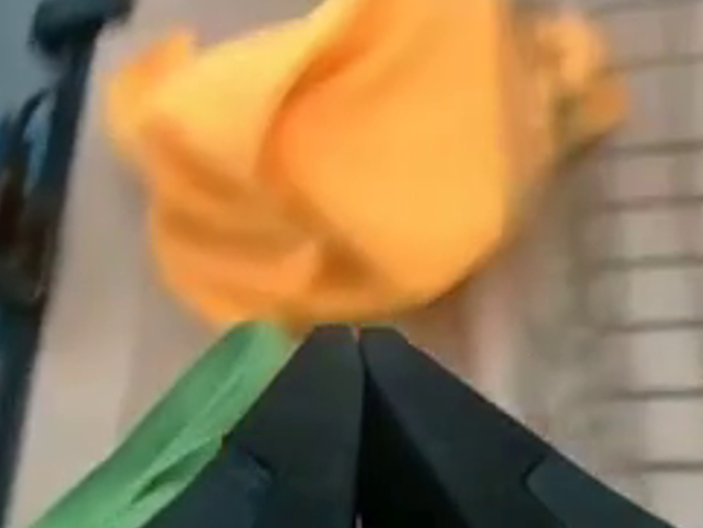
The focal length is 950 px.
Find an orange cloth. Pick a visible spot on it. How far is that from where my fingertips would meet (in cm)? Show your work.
Where the fingertips would meet: at (369, 356), depth ~ 10.9 cm
Orange cloth: at (342, 144), depth ~ 34.0 cm
Forward = object depth - fingertip depth = 34.0 - 10.9 = 23.1 cm
Right of the fingertips ~ 1.3 cm
Down from the fingertips ~ -3.7 cm
Total distance = sqrt(forward**2 + right**2 + down**2) = sqrt(23.1**2 + 1.3**2 + (-3.7)**2) = 23.4 cm
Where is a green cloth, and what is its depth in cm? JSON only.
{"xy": [156, 465], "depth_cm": 30.5}
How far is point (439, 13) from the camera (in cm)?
35.9
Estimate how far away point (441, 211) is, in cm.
32.4
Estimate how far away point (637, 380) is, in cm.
32.2
